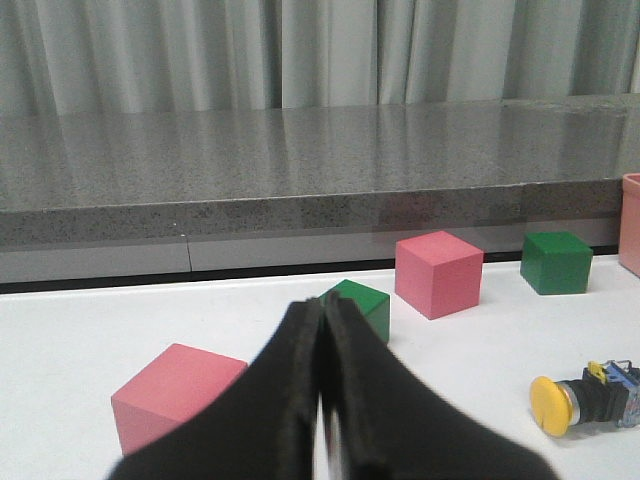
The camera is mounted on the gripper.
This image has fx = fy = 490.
Prompt: Looking at this photo, what's the depth of the spot at pixel (582,207)?
Response: 54.9 centimeters.

Prompt: So how far away from us is the spot at pixel (143,203) in this picture?
Response: Its depth is about 51.1 centimeters.

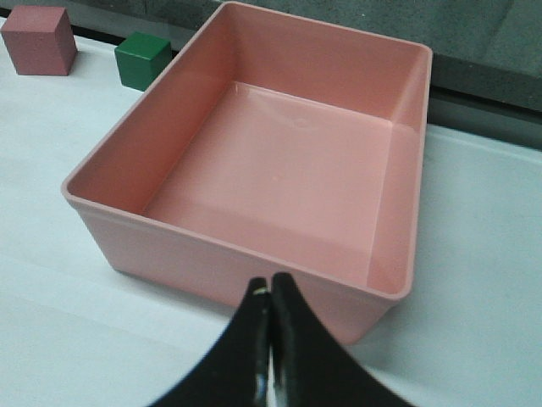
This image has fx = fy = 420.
Prompt: Looking at this photo, what's the depth of the spot at pixel (290,189)?
Response: 43.3 centimeters.

Prompt: So how far away from us is the spot at pixel (35,108) in this picture?
Response: Its depth is about 48.1 centimeters.

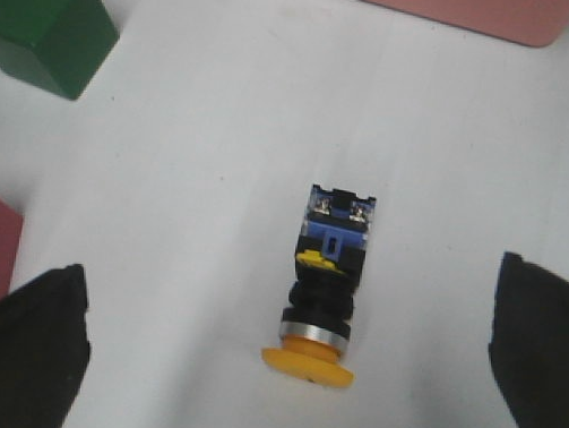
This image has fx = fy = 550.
Prompt: Looking at this photo, what's the depth of the spot at pixel (433,404)?
Response: 23.9 centimeters.

Prompt: So how far away from us is the spot at pixel (458,2) in this picture?
Response: Its depth is about 28.3 centimeters.

